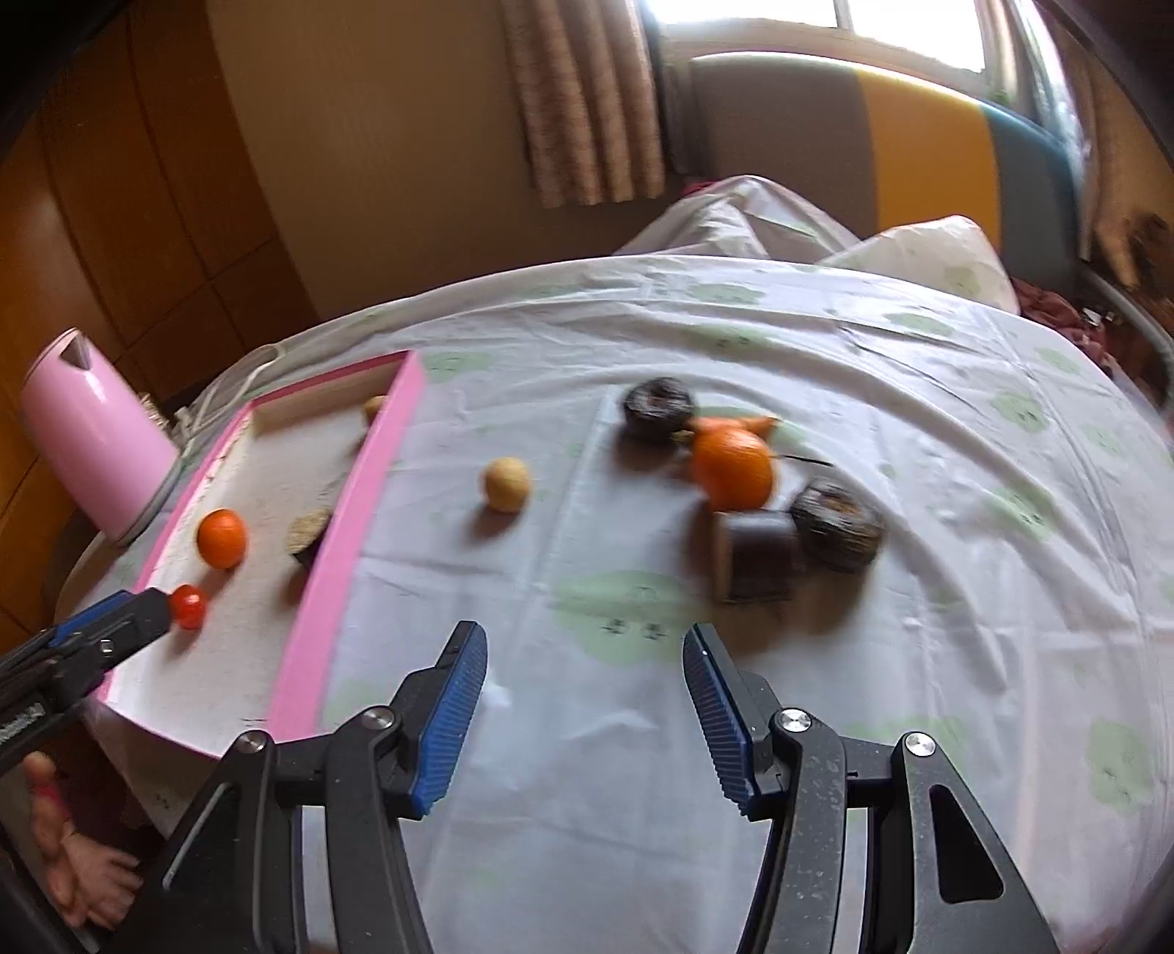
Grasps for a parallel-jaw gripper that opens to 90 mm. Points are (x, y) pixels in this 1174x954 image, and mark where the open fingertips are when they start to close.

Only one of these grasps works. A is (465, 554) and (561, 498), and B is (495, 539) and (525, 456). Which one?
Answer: B

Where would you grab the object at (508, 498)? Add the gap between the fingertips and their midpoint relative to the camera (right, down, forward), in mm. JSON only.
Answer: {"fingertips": [[468, 512], [552, 476]], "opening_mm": 47, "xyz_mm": [-37, -9, 228]}

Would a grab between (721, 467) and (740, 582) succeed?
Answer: No

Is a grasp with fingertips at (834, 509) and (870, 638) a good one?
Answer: No

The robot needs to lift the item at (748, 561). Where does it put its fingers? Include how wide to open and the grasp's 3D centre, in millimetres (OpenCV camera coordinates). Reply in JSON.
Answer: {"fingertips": [[689, 578], [811, 569]], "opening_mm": 51, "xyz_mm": [67, 25, 171]}

